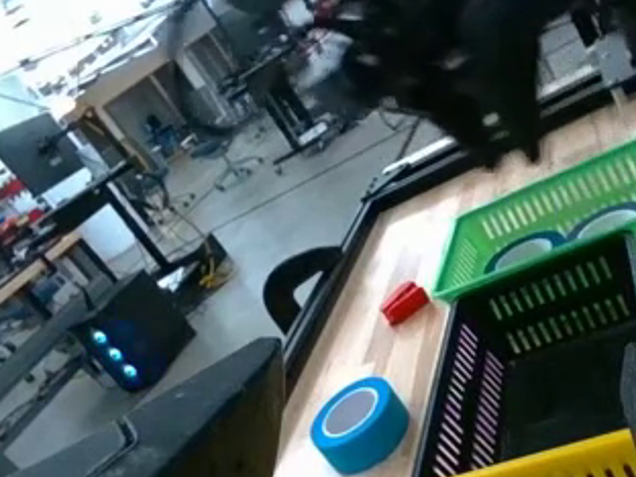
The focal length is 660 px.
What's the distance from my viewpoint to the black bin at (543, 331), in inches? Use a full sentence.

The distance from the camera to the black bin at (543, 331) is 15.8 inches.

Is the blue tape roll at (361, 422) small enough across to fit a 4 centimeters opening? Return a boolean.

False

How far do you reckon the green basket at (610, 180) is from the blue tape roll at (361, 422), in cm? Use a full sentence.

The vector from the green basket at (610, 180) to the blue tape roll at (361, 422) has a length of 23.7 centimeters.

